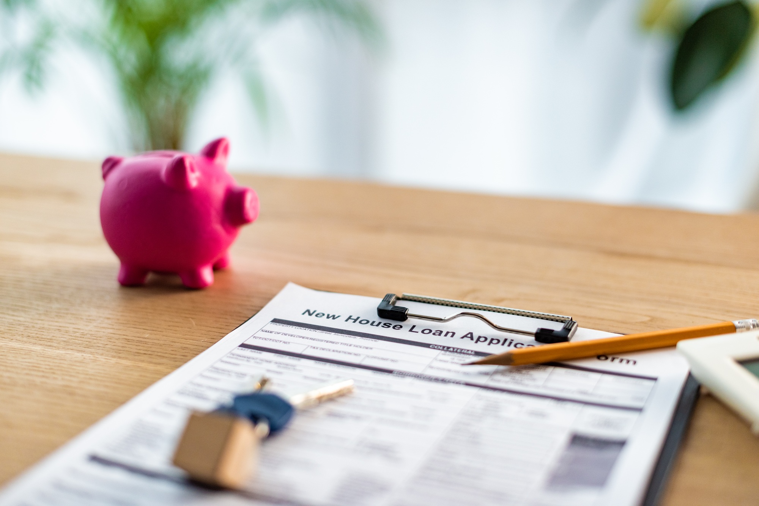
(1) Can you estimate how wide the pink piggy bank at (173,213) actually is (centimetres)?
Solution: 8.7 cm
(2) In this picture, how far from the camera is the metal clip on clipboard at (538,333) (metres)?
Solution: 0.591 m
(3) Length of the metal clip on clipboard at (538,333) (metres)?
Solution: 0.120 m
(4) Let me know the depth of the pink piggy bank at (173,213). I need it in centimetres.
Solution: 63.7 cm
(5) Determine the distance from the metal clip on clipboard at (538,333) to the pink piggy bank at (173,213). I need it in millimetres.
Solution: 234 mm
